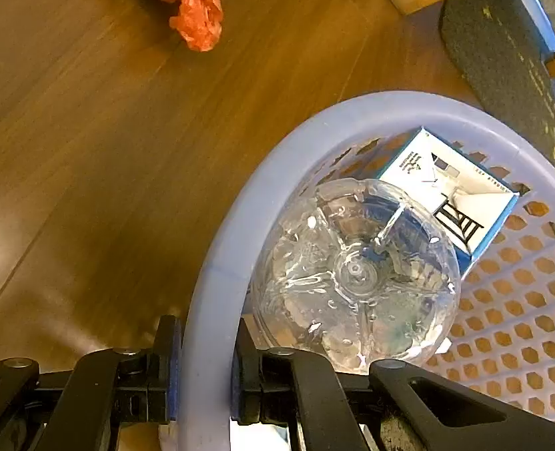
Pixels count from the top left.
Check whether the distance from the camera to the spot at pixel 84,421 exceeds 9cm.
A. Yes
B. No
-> B
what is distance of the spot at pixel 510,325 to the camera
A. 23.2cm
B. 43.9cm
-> A
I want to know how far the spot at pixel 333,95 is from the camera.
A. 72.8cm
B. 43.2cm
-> B
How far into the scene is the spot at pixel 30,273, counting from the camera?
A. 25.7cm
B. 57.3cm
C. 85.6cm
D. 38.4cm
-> A
